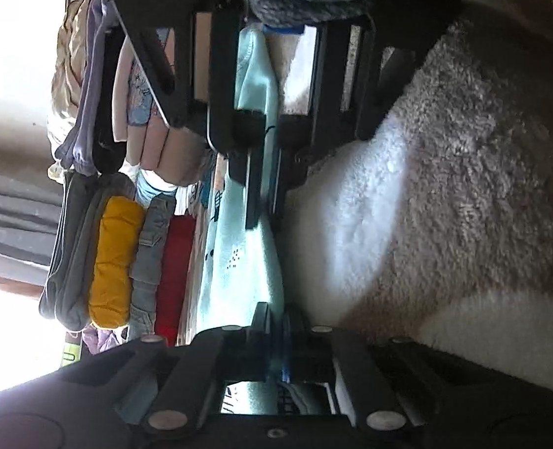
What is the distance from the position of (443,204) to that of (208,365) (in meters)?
0.067

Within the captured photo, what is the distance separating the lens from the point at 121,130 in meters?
0.418

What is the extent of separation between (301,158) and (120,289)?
390 millimetres

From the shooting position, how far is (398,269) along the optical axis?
9.5 centimetres

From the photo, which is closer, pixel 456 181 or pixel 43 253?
pixel 456 181

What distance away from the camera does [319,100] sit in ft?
0.386

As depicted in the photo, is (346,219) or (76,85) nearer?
(346,219)

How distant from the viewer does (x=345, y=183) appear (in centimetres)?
12.8

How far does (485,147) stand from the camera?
7.3cm

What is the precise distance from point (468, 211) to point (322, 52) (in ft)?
0.216

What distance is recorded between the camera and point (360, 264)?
0.111m

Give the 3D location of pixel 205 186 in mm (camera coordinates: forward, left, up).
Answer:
(434, 86, 46)

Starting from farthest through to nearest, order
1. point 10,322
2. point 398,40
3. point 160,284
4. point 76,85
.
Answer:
point 10,322
point 76,85
point 160,284
point 398,40

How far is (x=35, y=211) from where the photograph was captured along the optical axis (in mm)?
1641

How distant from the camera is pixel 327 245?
133 mm

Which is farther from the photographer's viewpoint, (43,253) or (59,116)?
(43,253)

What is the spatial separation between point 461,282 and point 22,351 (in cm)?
206.7

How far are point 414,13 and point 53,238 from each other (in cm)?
195.5

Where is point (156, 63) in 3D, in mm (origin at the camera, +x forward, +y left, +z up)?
(111, 40, 55)

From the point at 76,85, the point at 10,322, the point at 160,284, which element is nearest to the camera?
the point at 160,284

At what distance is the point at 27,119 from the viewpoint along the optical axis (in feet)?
4.927

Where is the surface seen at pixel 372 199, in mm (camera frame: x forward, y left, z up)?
(112, -30, 8)

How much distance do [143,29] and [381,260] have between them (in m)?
0.102
